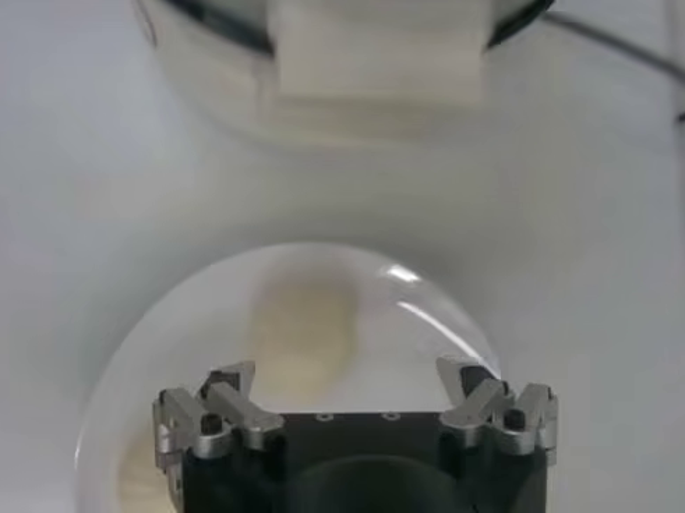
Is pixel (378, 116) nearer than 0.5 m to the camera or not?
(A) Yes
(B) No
A
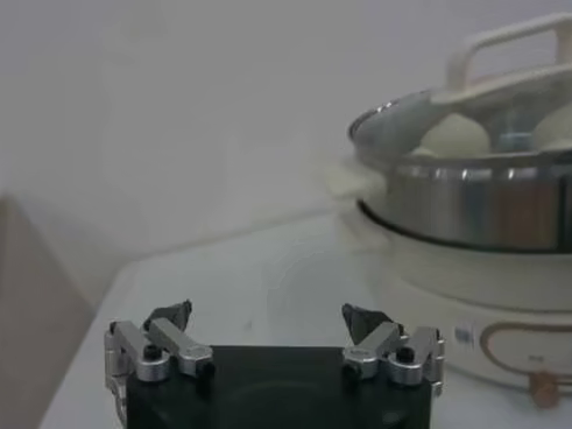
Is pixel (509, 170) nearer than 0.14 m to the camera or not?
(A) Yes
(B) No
B
